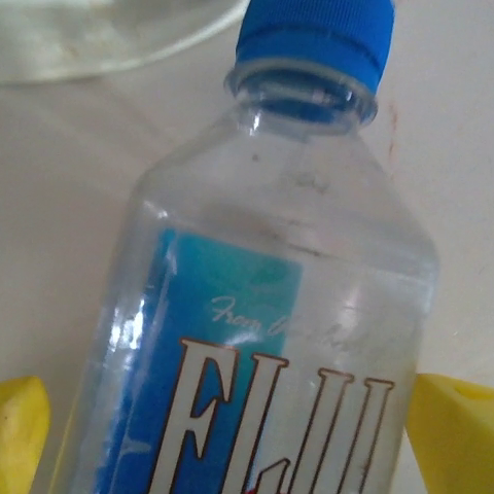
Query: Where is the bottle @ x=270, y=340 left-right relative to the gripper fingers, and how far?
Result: The side-to-side move that centers the gripper on the bottle @ x=270, y=340 is 0.007 m to the right.
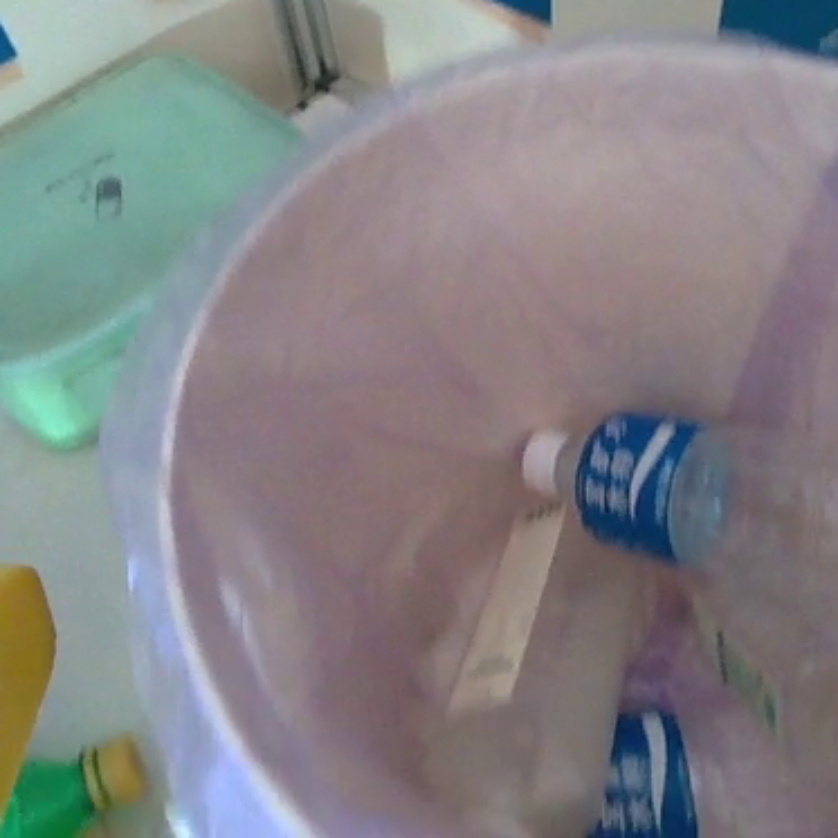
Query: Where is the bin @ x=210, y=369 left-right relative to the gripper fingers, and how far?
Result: The side-to-side move that centers the gripper on the bin @ x=210, y=369 is 0.072 m to the left.
